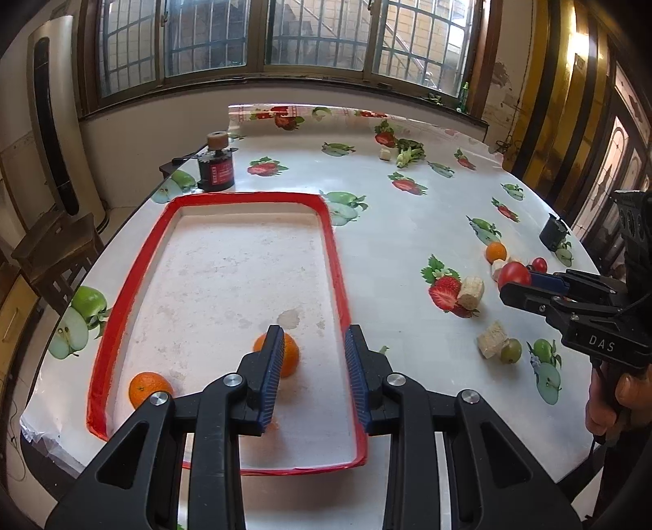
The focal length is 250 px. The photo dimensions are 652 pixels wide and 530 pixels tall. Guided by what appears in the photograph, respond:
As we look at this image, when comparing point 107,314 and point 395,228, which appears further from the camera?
point 395,228

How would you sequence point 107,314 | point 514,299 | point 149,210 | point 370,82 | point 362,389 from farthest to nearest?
1. point 370,82
2. point 149,210
3. point 107,314
4. point 514,299
5. point 362,389

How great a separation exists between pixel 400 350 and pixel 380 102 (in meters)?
1.36

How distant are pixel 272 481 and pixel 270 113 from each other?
0.63 meters

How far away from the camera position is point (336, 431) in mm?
155

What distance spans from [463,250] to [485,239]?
82 millimetres

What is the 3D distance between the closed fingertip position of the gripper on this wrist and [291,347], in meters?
0.05

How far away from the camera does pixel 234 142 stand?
20.93 inches

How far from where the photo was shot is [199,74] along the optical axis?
3.534ft

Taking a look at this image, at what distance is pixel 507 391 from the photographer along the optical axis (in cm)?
17.3

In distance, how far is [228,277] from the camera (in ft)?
0.81

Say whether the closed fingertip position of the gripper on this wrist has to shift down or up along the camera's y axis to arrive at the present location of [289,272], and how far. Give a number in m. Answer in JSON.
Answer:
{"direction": "up", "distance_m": 0.030}

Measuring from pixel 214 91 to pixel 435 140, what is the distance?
1190 mm

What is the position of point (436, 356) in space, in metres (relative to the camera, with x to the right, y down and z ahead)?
(0.115, 0.083, 0.204)

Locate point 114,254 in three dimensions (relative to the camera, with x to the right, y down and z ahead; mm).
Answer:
(-238, -16, 231)

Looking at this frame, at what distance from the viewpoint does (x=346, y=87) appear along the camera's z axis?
1.08 m

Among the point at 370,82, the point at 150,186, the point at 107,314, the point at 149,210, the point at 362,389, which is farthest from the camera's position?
the point at 150,186

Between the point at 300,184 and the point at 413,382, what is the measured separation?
1.219ft

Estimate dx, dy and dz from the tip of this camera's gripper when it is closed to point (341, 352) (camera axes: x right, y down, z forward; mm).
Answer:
(24, 37, 73)

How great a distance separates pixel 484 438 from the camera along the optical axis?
0.05 meters

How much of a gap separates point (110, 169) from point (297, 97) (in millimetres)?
1481

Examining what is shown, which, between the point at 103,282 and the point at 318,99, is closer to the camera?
the point at 103,282

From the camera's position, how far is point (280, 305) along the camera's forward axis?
0.23 metres

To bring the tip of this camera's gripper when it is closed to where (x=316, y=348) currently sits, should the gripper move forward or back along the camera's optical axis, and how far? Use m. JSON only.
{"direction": "forward", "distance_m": 0.073}

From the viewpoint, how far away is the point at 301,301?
23.7 cm

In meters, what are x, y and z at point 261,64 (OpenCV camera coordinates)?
(-0.298, -1.157, 1.062)

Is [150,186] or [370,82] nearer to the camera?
[370,82]
